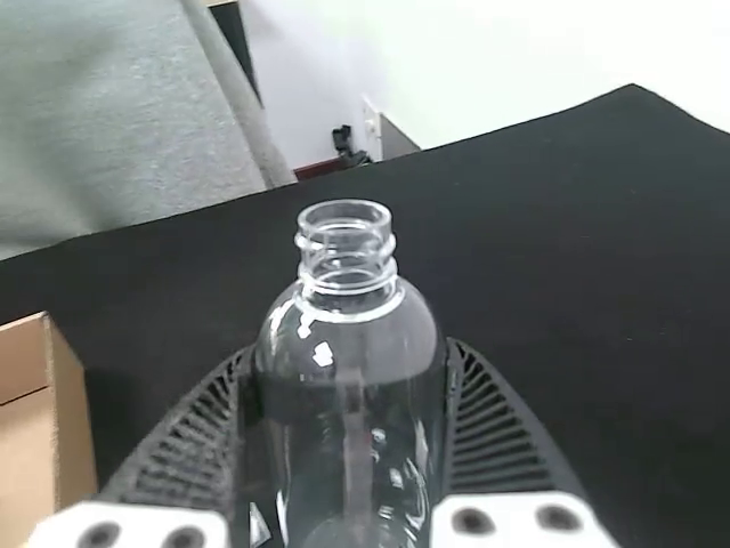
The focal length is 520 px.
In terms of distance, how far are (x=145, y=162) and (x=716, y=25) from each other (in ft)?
1.576

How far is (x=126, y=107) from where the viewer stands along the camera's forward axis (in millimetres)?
422

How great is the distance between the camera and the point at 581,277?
32.1cm

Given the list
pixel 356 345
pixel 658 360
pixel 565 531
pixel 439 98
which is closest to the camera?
pixel 565 531

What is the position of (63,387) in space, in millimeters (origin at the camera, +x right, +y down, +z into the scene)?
(-155, 63, 274)

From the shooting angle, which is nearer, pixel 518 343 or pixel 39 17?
pixel 518 343

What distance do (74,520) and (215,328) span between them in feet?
0.888

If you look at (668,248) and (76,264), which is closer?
(668,248)

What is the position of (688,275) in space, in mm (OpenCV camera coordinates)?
(196, 4, 308)

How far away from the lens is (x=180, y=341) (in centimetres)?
33.8

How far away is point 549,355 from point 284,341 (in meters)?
0.211

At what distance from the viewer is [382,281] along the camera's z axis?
0.110m

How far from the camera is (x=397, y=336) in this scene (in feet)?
0.360

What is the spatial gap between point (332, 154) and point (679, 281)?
4.200ft

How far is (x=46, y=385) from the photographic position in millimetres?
325

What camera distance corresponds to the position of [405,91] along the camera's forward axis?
1.021 meters

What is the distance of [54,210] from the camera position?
434mm
